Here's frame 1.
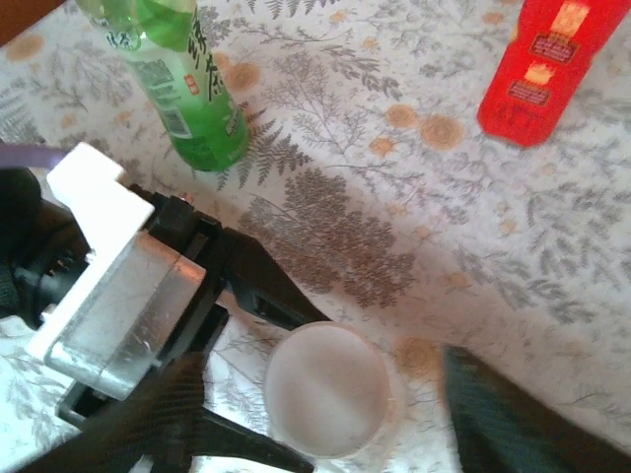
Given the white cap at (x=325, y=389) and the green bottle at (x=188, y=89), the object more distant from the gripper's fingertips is the green bottle.
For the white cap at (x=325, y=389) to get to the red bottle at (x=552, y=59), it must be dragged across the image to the right.
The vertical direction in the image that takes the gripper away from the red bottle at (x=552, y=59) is down.
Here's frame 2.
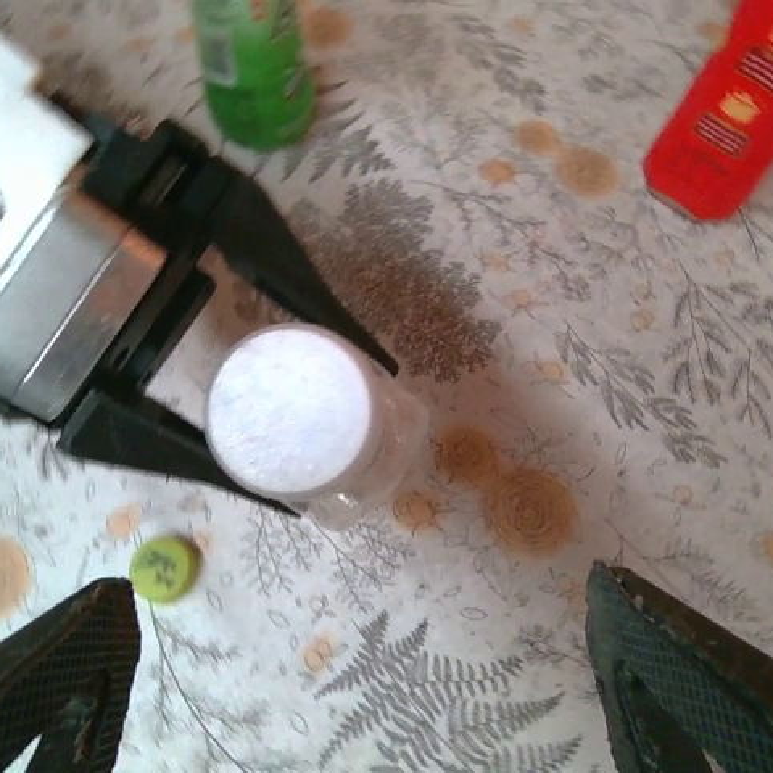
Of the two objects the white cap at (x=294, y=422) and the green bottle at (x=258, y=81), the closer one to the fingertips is the white cap.
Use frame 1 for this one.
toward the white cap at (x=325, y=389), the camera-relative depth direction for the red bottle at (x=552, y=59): closer
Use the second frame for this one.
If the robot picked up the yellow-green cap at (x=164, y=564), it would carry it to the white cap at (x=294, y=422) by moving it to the right in the frame.
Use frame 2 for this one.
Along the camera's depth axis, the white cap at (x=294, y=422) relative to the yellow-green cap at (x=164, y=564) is closer.
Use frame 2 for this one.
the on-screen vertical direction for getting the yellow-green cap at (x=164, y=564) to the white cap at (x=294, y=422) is up
